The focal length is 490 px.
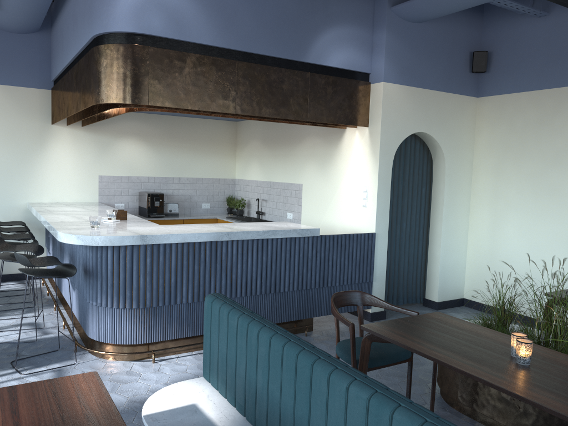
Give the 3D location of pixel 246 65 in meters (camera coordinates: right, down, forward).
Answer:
(-0.36, -1.41, 4.72)

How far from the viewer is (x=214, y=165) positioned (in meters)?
8.30

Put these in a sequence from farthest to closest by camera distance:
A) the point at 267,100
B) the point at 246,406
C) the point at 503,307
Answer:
1. the point at 267,100
2. the point at 503,307
3. the point at 246,406

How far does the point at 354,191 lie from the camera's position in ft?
19.1

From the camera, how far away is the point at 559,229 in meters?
5.36

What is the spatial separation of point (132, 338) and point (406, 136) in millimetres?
3618

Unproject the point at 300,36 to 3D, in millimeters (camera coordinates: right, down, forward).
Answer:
(167, -1792, 5006)

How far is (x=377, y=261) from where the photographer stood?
558cm

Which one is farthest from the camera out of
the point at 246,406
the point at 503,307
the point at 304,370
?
the point at 503,307

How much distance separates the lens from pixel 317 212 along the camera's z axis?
21.2ft

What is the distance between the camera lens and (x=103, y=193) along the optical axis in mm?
7403

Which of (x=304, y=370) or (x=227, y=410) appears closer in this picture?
(x=304, y=370)

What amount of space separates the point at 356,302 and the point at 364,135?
2.50m

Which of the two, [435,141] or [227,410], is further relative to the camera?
[435,141]

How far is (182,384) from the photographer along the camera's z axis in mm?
2791

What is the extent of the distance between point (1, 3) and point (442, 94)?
5.12 meters

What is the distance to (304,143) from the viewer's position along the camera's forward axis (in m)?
6.69

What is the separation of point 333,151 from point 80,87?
296cm

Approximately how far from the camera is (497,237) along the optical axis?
19.7 feet

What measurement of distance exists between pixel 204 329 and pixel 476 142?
472cm

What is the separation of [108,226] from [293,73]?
236 cm

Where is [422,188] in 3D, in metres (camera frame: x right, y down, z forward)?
(1.77, -0.32, 6.28)

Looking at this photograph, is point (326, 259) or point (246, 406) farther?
point (326, 259)
